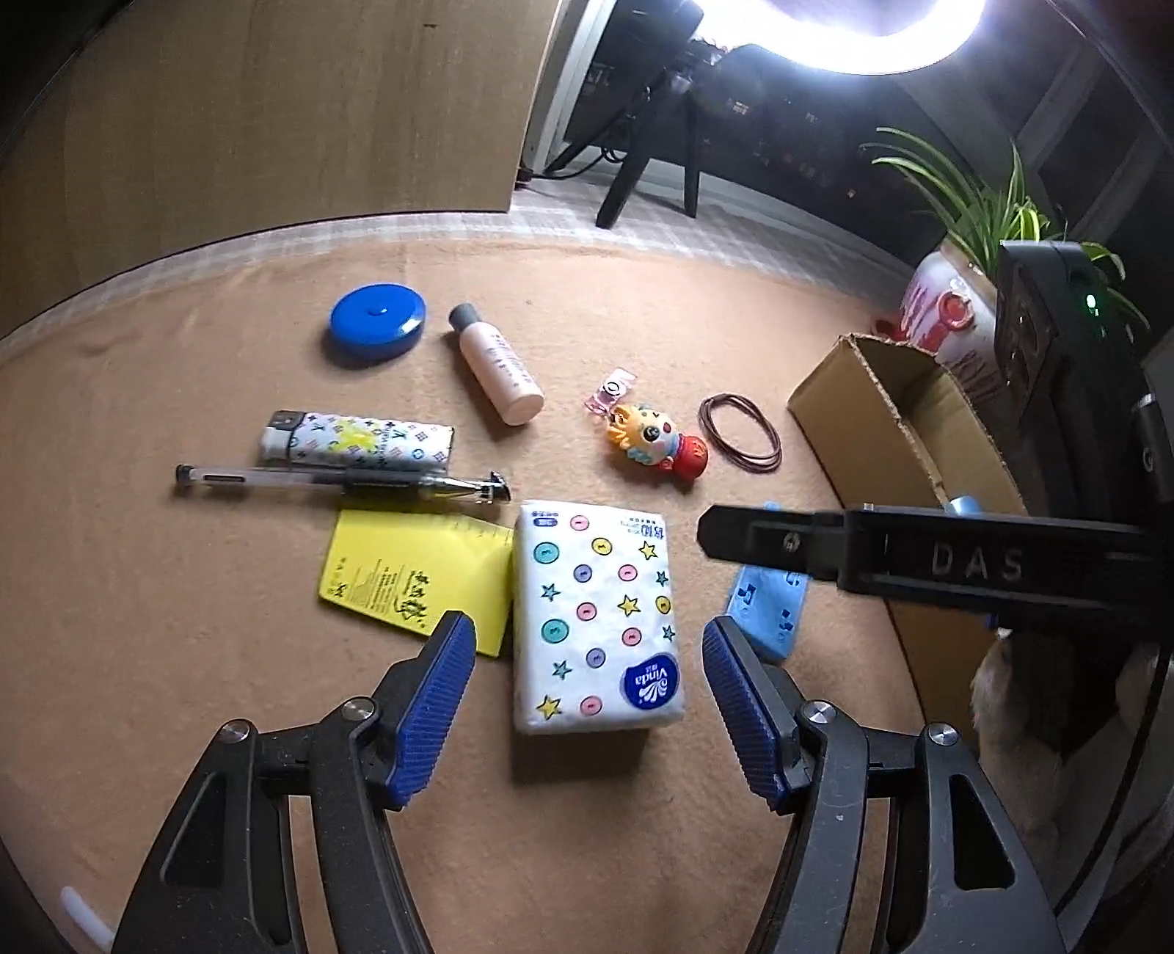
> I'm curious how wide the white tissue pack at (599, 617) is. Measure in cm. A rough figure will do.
5
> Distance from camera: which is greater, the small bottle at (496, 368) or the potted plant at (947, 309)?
potted plant
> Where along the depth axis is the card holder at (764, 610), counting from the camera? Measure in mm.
182
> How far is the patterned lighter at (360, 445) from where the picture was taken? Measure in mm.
159
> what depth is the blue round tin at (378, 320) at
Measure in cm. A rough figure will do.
19
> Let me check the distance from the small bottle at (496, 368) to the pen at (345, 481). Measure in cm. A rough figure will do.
8
